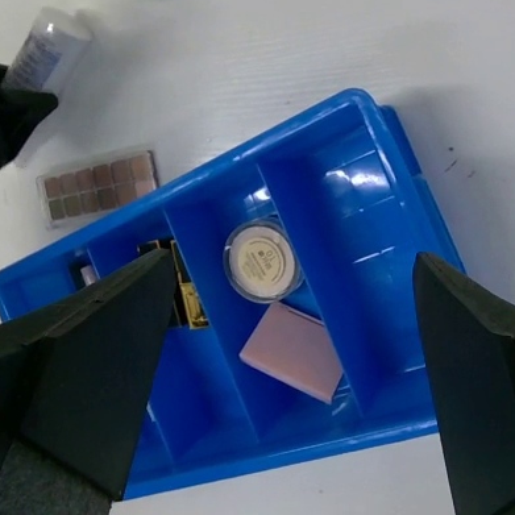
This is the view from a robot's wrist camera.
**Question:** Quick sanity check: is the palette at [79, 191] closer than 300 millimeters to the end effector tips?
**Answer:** Nope

